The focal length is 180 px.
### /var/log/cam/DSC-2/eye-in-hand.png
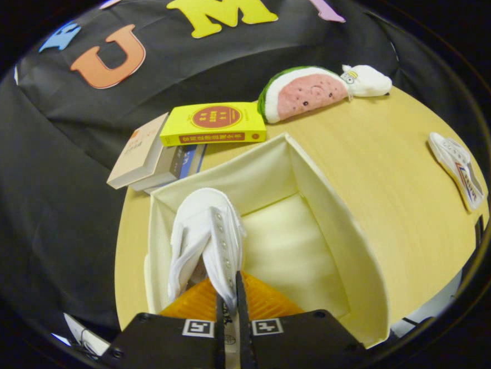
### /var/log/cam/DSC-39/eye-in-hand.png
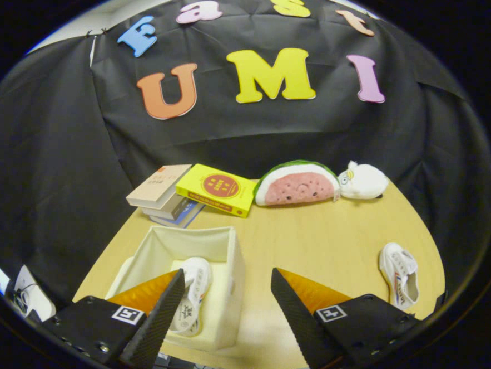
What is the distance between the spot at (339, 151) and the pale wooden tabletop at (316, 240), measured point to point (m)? 0.564 m or so.
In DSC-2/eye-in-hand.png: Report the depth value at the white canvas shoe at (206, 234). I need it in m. Roughly 0.130 m.
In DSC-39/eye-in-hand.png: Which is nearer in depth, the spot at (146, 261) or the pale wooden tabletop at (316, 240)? The spot at (146, 261), it seems.
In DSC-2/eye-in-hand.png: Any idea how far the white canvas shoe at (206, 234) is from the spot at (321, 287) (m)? Estimated: 0.209 m.
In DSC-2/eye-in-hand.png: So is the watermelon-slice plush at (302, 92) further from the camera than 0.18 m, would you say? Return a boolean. True
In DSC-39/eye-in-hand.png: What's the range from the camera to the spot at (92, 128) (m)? Estimated at 0.646 m.
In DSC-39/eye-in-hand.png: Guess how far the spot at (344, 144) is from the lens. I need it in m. About 0.770 m.
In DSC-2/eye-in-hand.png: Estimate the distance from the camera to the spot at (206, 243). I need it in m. Looks like 0.130 m.
